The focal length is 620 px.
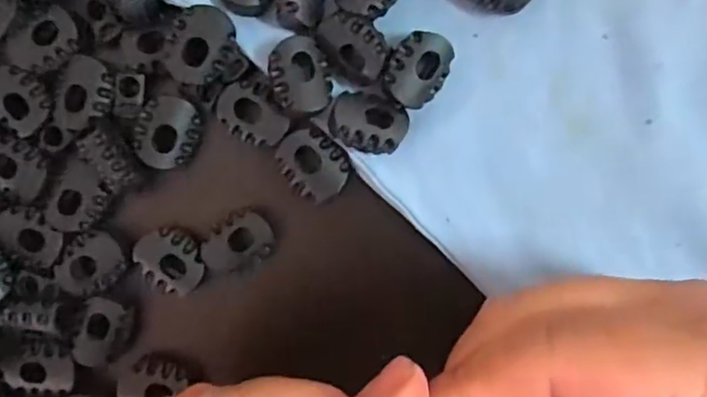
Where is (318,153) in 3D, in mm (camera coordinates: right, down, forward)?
(-10, -13, 175)

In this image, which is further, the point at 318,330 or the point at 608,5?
the point at 318,330

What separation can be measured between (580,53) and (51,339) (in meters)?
0.17

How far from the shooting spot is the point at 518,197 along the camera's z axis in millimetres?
181

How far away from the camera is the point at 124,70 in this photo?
0.583 feet

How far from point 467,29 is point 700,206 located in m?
0.08

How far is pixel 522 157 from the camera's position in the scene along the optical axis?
18.0 cm

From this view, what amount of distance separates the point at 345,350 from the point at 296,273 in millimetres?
30

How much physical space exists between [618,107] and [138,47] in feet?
0.45

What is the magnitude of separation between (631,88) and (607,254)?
0.158 feet

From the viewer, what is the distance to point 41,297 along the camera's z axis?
179 millimetres

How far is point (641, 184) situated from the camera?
0.18 meters

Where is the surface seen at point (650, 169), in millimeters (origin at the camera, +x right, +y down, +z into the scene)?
(85, -8, 177)

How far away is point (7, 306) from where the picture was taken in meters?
0.18

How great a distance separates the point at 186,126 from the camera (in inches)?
7.06

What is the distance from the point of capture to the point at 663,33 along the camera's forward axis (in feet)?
0.57

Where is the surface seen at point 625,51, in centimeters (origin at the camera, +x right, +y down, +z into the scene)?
(7.7, -4.2, 17.6)

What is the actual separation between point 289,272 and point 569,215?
0.09 meters

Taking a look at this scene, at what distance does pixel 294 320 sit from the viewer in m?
0.19

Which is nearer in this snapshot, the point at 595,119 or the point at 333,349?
the point at 595,119
